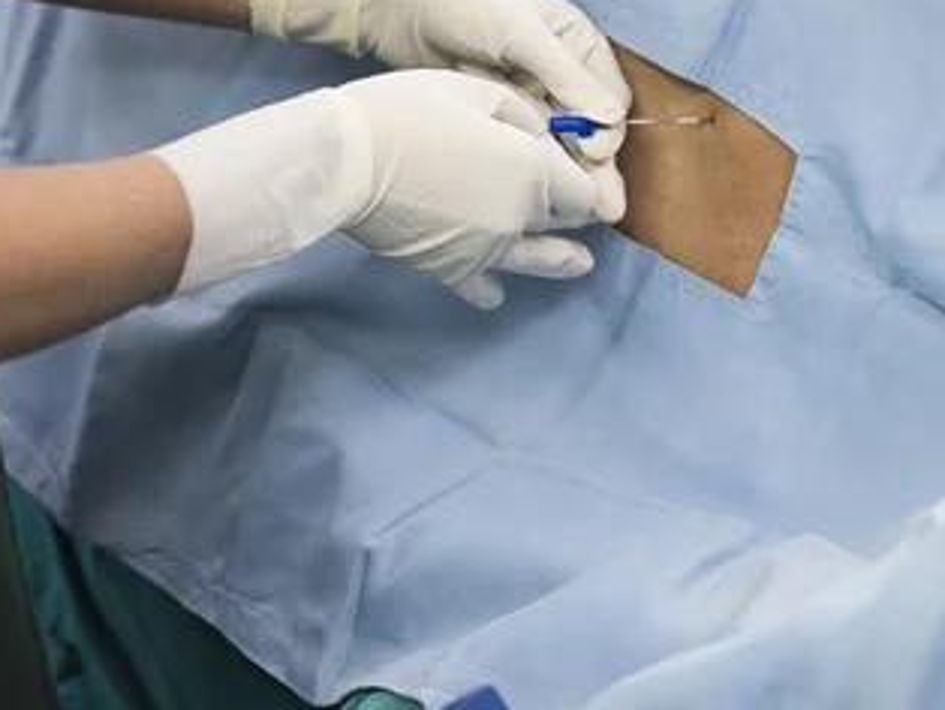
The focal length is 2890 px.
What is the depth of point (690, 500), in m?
1.232
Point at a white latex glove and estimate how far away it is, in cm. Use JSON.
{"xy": [389, 185], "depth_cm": 122.0}
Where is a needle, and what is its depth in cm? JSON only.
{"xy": [630, 124], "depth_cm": 133.1}
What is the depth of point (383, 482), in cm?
126.8
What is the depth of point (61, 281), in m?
1.108
